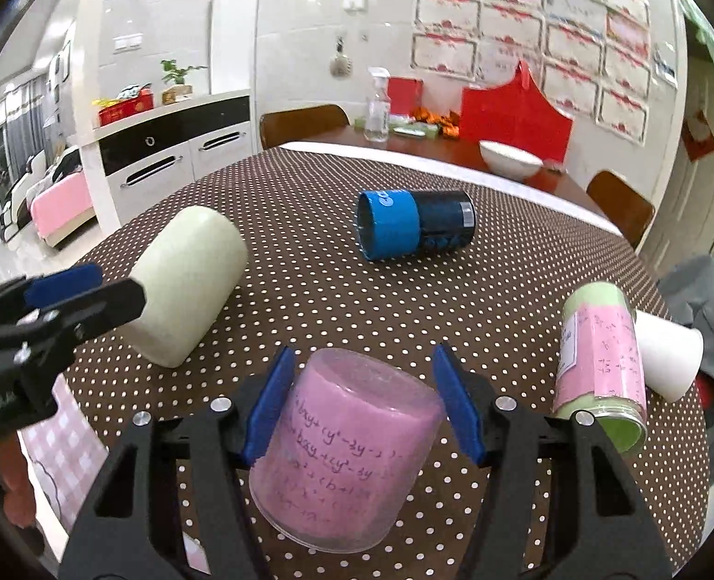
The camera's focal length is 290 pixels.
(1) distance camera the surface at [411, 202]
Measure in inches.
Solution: about 9.8 in
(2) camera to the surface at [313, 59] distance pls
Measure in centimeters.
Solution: about 101.2 cm
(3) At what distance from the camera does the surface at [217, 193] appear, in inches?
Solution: about 15.7 in
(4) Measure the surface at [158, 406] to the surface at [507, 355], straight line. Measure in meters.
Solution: about 0.259 m
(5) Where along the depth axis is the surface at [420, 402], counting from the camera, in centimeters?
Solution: about 9.0 cm
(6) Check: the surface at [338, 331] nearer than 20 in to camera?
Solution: yes
